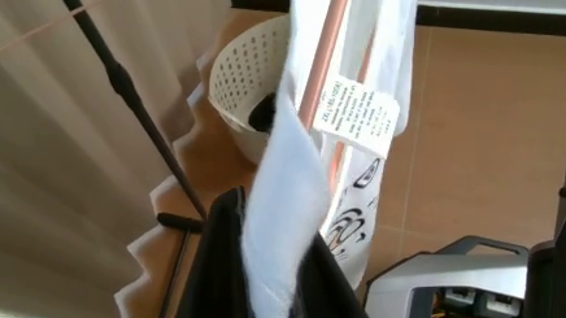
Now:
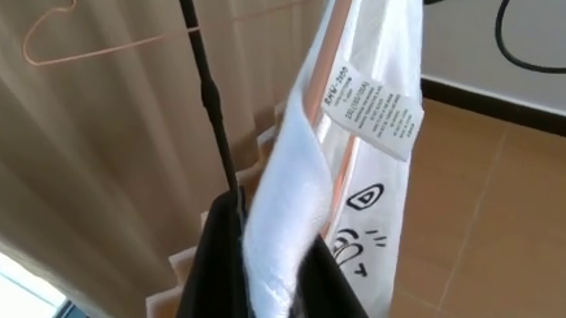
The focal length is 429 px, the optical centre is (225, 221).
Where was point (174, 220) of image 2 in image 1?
[121, 210]
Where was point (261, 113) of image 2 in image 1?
[185, 72]
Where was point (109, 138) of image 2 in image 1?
[22, 148]
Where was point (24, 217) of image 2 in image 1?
out of view
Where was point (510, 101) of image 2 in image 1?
[429, 5]
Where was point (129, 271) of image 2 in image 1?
[88, 277]
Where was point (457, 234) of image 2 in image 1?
[405, 153]
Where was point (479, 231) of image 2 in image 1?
[425, 145]
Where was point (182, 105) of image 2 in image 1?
[94, 89]
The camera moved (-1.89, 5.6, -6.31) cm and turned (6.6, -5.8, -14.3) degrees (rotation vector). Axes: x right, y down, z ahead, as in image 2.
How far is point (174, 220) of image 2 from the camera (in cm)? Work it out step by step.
Same point in image 1: (121, 210)
Lens distortion: small
With the camera's turn undone = (121, 210) rotated by (-6.6, 5.8, 14.3) degrees = (165, 239)
Parallax in y = 239 - 220 = 19 px
Pixels from centre = 239 - 221 = 18 px
Depth = (focal length * move down - pixels from centre * move ahead) / parallax = (429 * 5.6 - 18 * (-6.31)) / 19 = (2402.4 - (-113.58)) / 19 = 2515.98 / 19 = 132.4 cm
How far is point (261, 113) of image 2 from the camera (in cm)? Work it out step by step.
Same point in image 1: (185, 72)
Lens distortion: small
With the camera's turn undone = (185, 72) rotated by (-6.6, 5.8, 14.3) degrees = (259, 125)
Parallax in y = 125 - 113 = 12 px
Pixels from centre = 125 - 221 = -96 px
Depth = (focal length * move down - pixels from centre * move ahead) / parallax = (429 * 5.6 - (-96) * (-6.31)) / 12 = (2402.4 - 605.76) / 12 = 1796.64 / 12 = 149.7 cm
